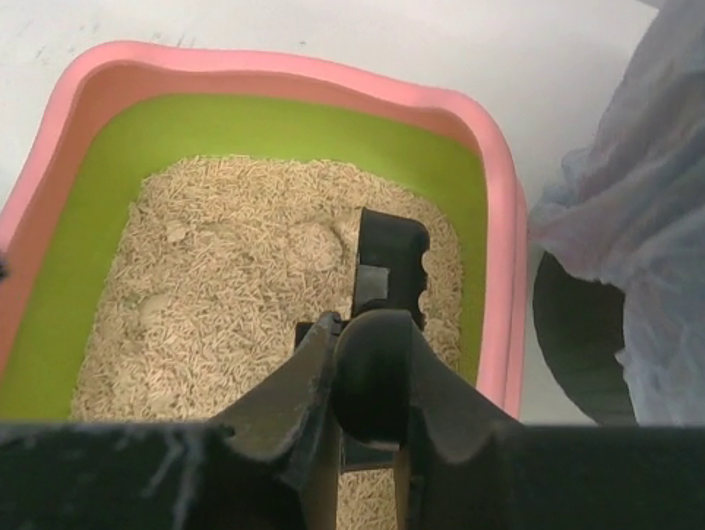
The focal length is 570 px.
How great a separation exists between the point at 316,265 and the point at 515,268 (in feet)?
0.504

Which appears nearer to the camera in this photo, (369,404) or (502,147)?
(369,404)

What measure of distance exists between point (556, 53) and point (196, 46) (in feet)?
0.958

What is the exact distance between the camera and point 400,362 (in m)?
0.107

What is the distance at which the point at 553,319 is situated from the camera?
1.195 feet

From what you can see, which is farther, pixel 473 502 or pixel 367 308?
pixel 367 308

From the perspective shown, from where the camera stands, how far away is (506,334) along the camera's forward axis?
0.249 metres

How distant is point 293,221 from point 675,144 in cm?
26.7

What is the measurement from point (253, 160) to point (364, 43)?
140 mm

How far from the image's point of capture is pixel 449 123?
0.920ft

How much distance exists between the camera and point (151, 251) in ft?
1.275

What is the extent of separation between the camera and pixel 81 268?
356 millimetres

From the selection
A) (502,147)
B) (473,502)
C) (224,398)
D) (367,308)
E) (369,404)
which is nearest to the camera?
(473,502)

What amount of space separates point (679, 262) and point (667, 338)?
0.081ft

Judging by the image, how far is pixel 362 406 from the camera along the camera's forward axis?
0.357 feet

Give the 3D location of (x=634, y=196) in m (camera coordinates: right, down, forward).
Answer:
(0.096, -0.023, 0.189)

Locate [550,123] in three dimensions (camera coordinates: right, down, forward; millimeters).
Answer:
(154, -110, 435)

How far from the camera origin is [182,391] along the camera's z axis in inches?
13.83

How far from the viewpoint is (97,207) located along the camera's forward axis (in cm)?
36.3

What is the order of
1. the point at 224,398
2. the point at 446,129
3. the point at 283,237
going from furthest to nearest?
the point at 283,237 → the point at 224,398 → the point at 446,129

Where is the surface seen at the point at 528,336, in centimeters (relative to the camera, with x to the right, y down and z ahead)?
(12.2, 4.9, 39.1)

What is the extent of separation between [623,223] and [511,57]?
299 mm

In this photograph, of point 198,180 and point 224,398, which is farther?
point 198,180
